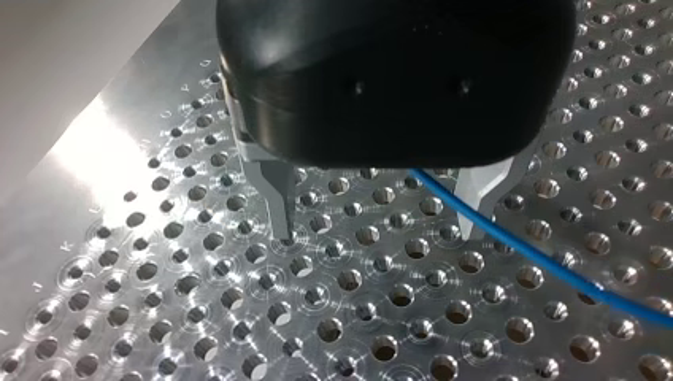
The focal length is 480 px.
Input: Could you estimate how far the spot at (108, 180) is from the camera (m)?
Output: 0.23 metres
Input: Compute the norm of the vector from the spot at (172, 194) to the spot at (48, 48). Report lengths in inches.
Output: 7 inches
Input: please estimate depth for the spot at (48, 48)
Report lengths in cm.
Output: 31 centimetres
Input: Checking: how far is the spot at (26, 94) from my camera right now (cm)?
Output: 28 centimetres
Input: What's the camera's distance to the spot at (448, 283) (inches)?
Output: 7 inches
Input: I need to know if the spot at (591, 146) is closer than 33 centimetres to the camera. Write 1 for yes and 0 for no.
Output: 1
